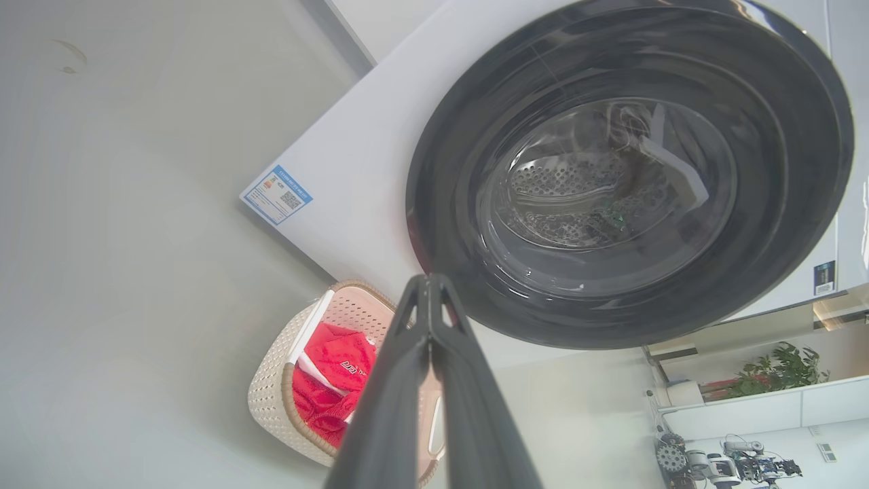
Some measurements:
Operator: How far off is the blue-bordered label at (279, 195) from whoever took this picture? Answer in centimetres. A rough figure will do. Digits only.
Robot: 53
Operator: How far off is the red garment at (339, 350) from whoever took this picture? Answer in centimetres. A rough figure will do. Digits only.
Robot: 56
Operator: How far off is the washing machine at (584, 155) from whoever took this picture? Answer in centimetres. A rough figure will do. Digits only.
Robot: 42
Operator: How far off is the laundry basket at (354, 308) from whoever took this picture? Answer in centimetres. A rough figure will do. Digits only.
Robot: 58
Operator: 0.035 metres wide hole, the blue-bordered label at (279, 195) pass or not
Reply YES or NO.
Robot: NO
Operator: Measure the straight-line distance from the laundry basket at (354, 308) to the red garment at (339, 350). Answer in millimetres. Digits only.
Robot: 75
